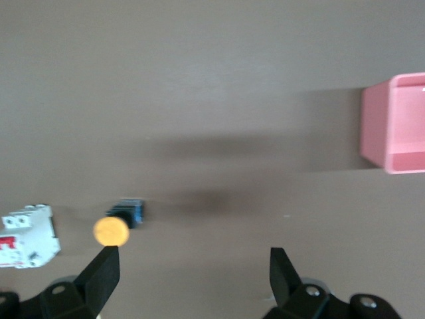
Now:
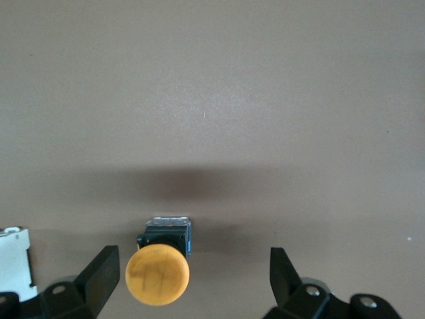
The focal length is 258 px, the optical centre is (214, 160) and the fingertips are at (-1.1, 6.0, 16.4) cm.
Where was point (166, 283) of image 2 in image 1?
[114, 236]
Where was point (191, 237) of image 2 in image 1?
[141, 212]
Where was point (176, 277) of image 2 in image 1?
[119, 233]
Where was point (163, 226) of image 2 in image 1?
[122, 206]
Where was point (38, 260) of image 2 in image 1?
[57, 223]
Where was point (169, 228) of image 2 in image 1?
[125, 207]
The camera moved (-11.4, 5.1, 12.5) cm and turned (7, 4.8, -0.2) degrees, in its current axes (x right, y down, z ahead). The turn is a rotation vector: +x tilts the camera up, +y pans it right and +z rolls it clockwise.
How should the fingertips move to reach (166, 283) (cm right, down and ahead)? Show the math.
Same point in image 1: (114, 236)
Lens distortion: small
Corrected for the turn = (114, 236) rotated by (-7, -4.8, 0.2) degrees = (82, 275)
Disparity in x = 82 - 166 = -84 px
Pixels from centre = 82 - 214 = -132 px
Depth = (focal length * move right - pixels from centre * move ahead) / disparity = (258 * (-11.4) - (-132) * 12.5) / (-84) = (-2941.2 - (-1650)) / (-84) = -1291.2 / (-84) = 15.4 cm
Right of the camera = (x - centre x) * depth / focal length = (166 - 214) * 15.4 / 258 = -2.9 cm
Down from the camera = (y - centre y) * depth / focal length = (283 - 160) * 15.4 / 258 = 7.3 cm
Offset = (right, down, depth) - fingertips = (-2.9, 7.3, 15.4) - (-1.1, 6.0, 16.4) = (-1.8, 1.3, -1.0) cm
Between the fingers? maybe
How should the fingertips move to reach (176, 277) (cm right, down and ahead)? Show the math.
Same point in image 1: (119, 233)
Lens distortion: small
Corrected for the turn = (119, 233) rotated by (-7, -4.8, 0.2) degrees = (88, 271)
Disparity in x = 88 - 176 = -88 px
Pixels from centre = 88 - 214 = -126 px
Depth = (focal length * move right - pixels from centre * move ahead) / disparity = (258 * (-11.4) - (-126) * 12.5) / (-88) = (-2941.2 - (-1575)) / (-88) = -1366.2 / (-88) = 15.5 cm
Right of the camera = (x - centre x) * depth / focal length = (176 - 214) * 15.5 / 258 = -2.3 cm
Down from the camera = (y - centre y) * depth / focal length = (277 - 160) * 15.5 / 258 = 7.0 cm
Offset = (right, down, depth) - fingertips = (-2.3, 7.0, 15.5) - (-1.1, 6.0, 16.4) = (-1.2, 1.0, -0.9) cm
Between the fingers? yes
